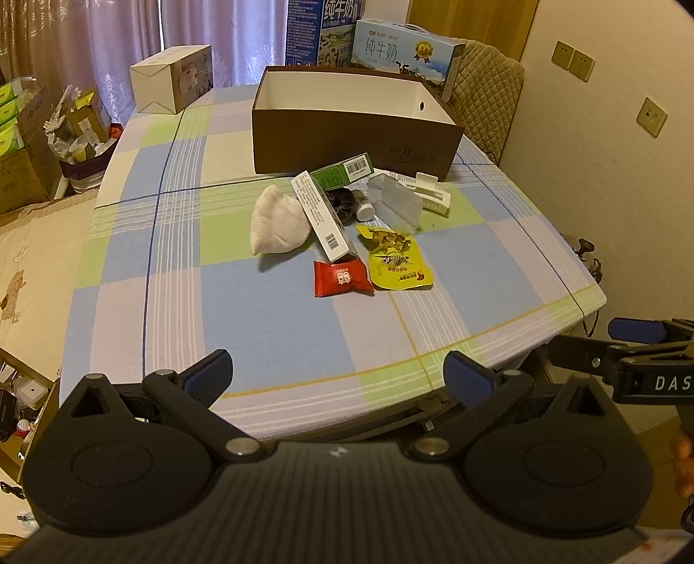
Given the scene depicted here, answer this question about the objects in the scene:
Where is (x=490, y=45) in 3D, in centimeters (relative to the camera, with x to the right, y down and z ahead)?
(52.4, -79.1, 81.4)

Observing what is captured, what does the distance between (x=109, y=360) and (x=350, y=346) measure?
27.2 centimetres

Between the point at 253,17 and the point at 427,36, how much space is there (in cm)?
109.4

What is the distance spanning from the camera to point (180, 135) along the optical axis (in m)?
0.573

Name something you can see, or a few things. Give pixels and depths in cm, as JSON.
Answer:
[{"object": "long white carton", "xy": [320, 214], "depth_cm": 38.5}, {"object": "open brown box", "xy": [353, 130], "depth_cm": 46.2}, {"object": "white cloth pouch", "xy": [277, 225], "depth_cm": 37.6}, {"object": "red snack packet", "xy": [341, 277], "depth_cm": 36.9}, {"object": "yellow snack pouch", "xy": [397, 258], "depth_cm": 40.6}, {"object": "green carton", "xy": [345, 171], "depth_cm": 39.7}]

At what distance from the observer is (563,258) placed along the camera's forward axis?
46.9cm

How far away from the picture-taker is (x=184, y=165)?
511mm

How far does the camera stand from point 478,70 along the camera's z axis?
83.8 cm

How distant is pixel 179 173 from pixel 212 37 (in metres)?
1.275

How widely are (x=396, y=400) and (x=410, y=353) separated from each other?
0.057 meters

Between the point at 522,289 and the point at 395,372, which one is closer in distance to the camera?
the point at 395,372

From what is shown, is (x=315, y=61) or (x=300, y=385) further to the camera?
(x=315, y=61)

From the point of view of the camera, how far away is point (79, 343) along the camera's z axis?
288mm

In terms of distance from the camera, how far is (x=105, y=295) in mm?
335

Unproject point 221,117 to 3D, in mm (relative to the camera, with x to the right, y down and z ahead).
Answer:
(-260, -352, 629)

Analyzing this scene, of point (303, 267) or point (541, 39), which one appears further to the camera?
point (541, 39)

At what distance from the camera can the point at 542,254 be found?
0.467 meters

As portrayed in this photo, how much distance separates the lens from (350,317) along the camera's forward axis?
361mm
